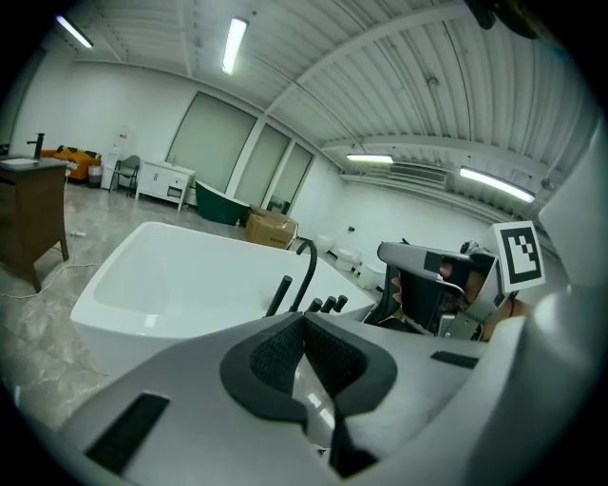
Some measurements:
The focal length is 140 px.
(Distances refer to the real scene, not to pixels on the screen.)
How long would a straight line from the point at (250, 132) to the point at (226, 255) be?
3.48 metres
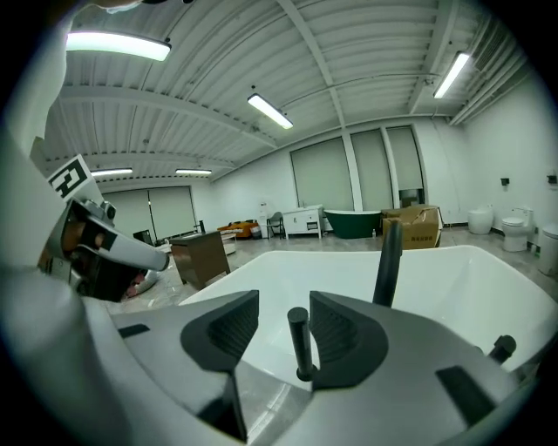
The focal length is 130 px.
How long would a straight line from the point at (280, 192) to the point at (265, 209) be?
0.71 metres
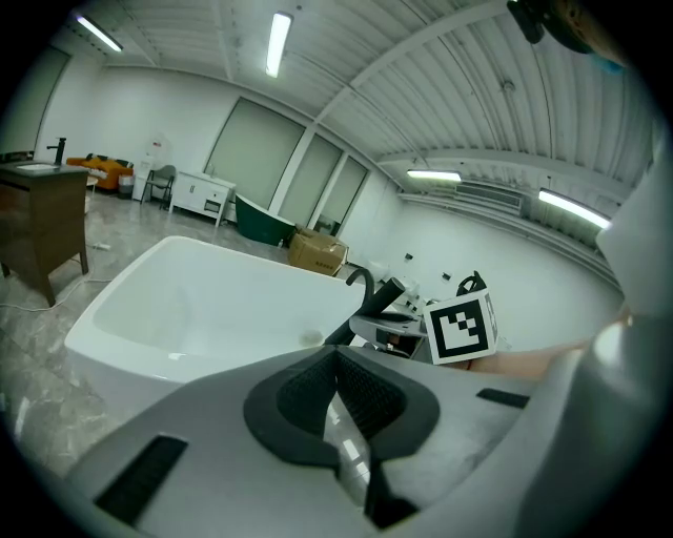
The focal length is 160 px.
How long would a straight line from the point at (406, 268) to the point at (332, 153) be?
3.43 metres
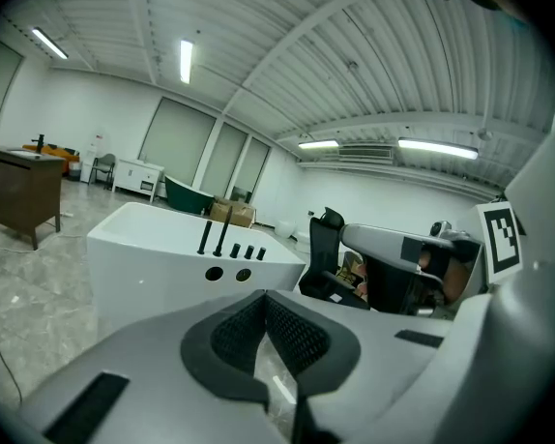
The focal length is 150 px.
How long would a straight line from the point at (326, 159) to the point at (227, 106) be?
3.13 metres
